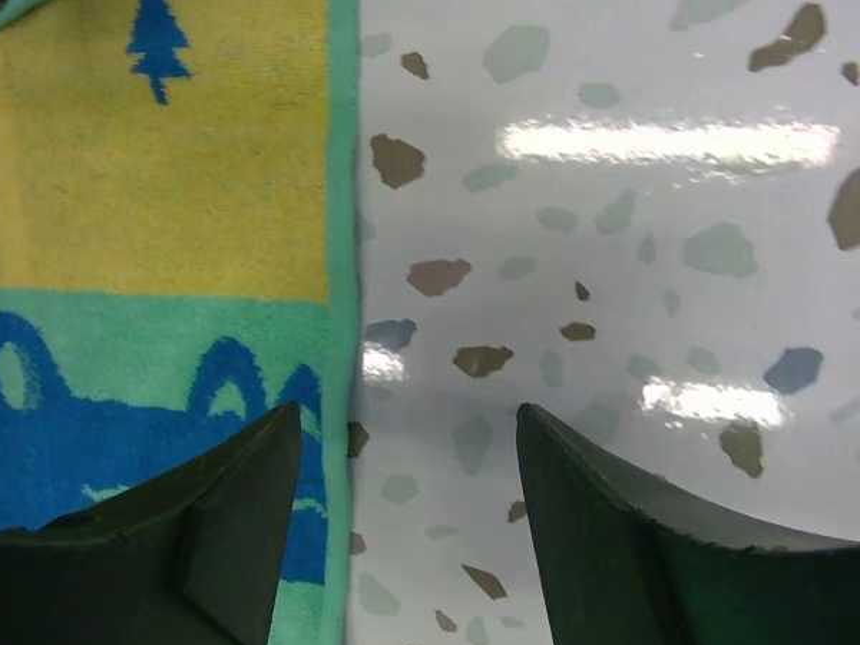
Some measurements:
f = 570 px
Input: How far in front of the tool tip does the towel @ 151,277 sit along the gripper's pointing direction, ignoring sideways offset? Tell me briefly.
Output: About 7.2 cm.
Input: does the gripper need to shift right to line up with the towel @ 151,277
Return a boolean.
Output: false
